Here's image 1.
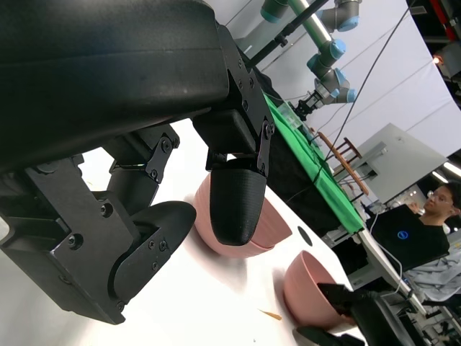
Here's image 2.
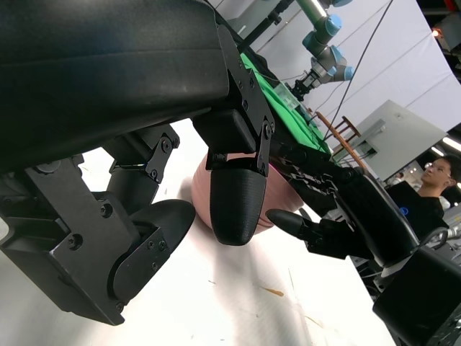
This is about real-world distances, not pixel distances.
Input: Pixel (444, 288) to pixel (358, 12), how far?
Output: I'd say 229.8 centimetres.
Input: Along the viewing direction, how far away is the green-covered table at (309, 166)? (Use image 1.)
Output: The camera is 106.7 centimetres from the green-covered table at (309, 166).
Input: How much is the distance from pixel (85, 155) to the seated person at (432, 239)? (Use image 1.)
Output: roughly 179.3 centimetres
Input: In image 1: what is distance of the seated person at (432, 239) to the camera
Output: It's roughly 153.4 centimetres from the lens.
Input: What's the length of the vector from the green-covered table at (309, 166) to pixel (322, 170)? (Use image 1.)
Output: It comes to 14.3 centimetres.
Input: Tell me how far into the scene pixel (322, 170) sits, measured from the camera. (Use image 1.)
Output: 118.3 centimetres, roughly.
